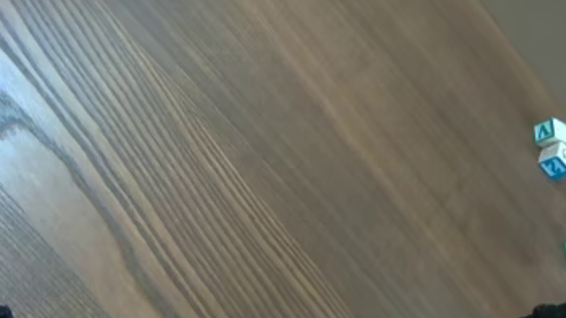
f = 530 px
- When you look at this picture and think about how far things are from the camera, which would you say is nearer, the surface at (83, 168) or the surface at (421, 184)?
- It looks like the surface at (83, 168) is nearer.
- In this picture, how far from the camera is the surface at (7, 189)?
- Approximately 343 millimeters.
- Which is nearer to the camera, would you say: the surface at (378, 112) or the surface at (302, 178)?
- Looks like the surface at (302, 178).
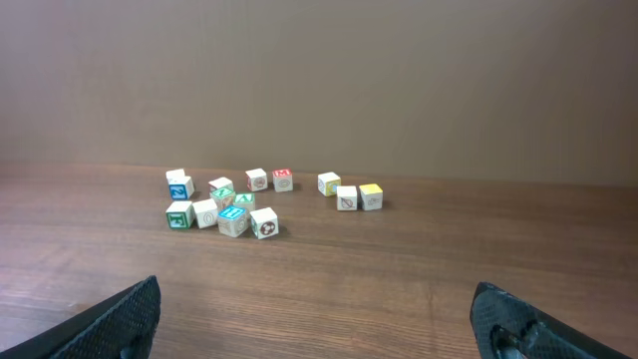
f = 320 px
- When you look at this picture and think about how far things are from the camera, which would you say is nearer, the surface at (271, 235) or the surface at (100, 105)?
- It looks like the surface at (271, 235) is nearer.
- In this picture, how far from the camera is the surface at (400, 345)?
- Approximately 292 millimeters.
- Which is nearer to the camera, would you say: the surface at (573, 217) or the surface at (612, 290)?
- Looks like the surface at (612, 290).
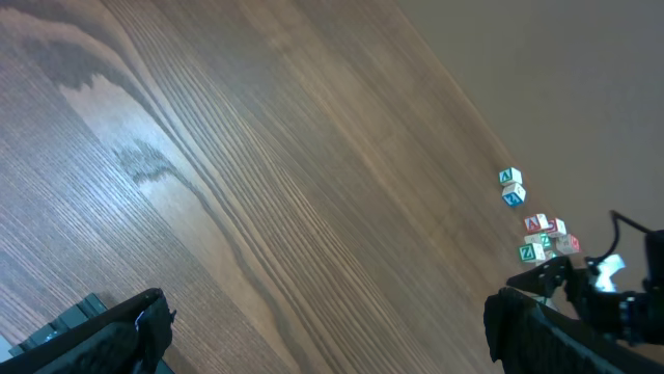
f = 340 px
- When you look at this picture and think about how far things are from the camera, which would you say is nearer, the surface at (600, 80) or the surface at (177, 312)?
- It looks like the surface at (177, 312) is nearer.
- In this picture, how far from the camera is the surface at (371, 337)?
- Approximately 414 millimeters.
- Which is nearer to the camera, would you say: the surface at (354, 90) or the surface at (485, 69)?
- Looks like the surface at (354, 90).
